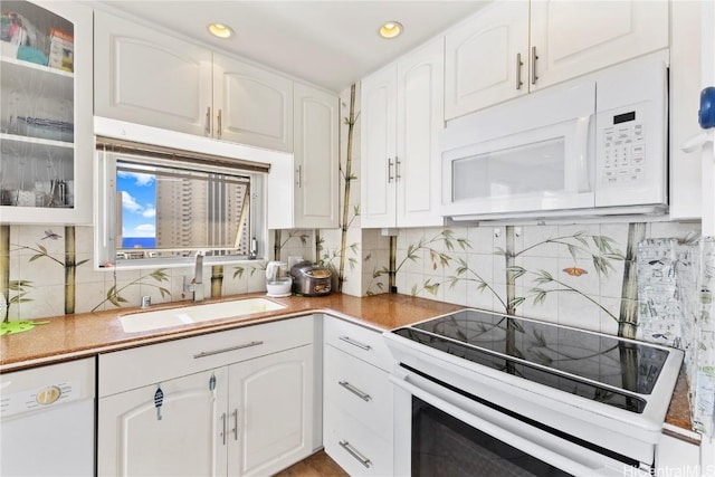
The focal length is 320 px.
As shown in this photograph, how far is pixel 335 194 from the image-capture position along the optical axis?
2178 millimetres

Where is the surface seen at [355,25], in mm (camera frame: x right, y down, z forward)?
(-8, -1001, 1491)

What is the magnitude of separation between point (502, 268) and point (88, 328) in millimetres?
1878

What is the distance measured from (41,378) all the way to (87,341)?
157 millimetres

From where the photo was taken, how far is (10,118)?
123 cm

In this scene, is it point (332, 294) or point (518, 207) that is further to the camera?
point (332, 294)

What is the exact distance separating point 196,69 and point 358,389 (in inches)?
69.7

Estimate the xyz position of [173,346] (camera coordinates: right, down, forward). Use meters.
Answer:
(-0.75, 0.44, 1.29)

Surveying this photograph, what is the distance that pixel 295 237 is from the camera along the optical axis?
234 cm

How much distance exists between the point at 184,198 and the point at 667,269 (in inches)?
94.5

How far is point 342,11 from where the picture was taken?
4.59ft

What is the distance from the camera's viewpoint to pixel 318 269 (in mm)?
2074

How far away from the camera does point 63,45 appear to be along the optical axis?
130cm

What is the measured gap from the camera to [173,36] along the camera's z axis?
1.53 metres

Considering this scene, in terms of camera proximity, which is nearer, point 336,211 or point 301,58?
point 301,58

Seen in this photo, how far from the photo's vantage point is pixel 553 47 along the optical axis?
3.77 ft

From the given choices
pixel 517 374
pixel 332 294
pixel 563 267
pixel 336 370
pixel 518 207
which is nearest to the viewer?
pixel 517 374

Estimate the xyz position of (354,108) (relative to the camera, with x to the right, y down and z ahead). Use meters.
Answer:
(-0.02, -0.85, 2.08)

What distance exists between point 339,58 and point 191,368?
1.71m

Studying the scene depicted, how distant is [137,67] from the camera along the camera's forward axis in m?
1.44

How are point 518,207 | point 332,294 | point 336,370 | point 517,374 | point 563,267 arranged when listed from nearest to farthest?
1. point 517,374
2. point 518,207
3. point 563,267
4. point 336,370
5. point 332,294

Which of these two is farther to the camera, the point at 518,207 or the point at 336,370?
the point at 336,370

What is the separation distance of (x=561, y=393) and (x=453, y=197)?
86cm
